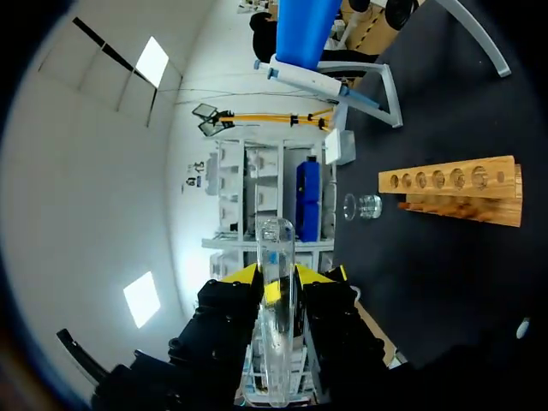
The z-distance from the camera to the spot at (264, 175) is 187.1 cm.
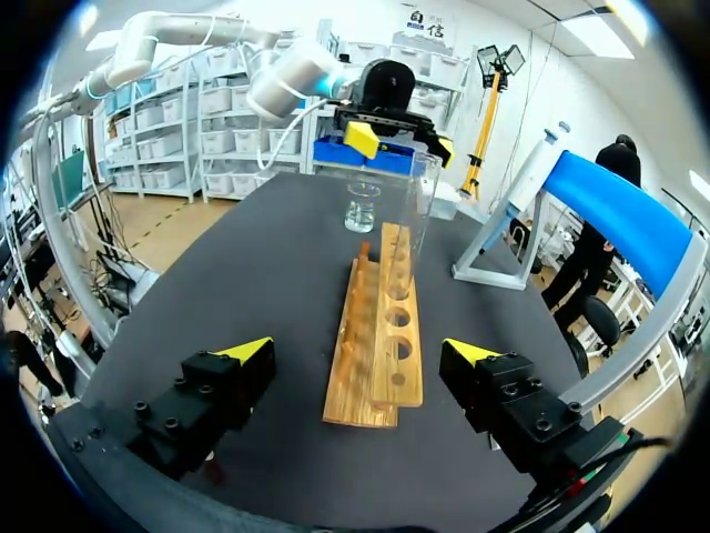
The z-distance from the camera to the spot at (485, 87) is 144.3 cm.
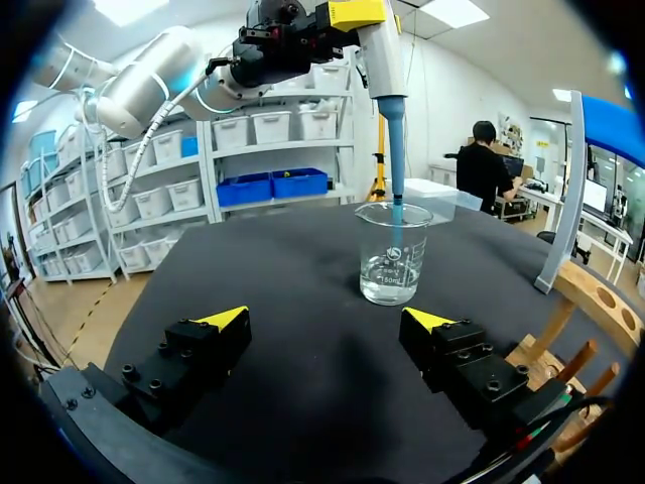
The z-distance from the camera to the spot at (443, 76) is 200.5 cm.
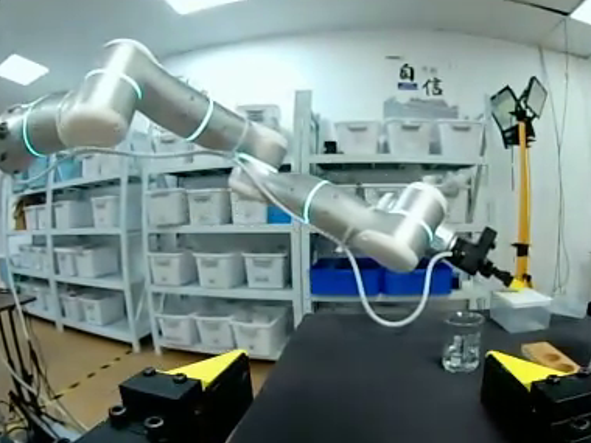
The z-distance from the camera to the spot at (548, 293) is 202.8 cm.
